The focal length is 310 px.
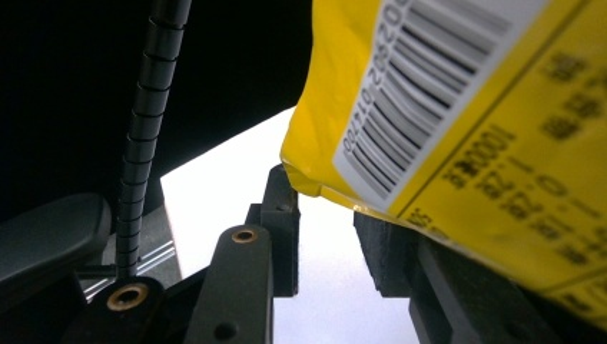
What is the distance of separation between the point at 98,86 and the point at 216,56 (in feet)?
0.800

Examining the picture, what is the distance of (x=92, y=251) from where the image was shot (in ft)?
0.712

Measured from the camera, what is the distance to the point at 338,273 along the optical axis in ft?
0.749

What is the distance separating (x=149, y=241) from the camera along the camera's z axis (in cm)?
131.9

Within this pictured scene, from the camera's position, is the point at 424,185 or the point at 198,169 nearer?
the point at 424,185

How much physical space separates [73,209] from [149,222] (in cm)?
128.8

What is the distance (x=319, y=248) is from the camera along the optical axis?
0.815 ft

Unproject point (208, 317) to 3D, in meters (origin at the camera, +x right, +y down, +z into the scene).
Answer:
(-0.016, 0.024, 0.051)

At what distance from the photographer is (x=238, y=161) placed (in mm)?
363

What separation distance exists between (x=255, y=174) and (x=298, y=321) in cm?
16.7

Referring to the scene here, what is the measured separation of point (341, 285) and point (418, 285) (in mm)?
155

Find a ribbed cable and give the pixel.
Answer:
[138, 144]

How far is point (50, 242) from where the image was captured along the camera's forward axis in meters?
0.215

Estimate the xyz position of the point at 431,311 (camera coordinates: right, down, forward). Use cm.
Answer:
(3.0, 3.2, 7.1)

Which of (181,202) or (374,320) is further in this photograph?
(181,202)

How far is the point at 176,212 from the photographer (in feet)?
1.095

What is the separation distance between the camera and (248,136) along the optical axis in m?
0.391

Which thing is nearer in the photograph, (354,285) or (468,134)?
(468,134)
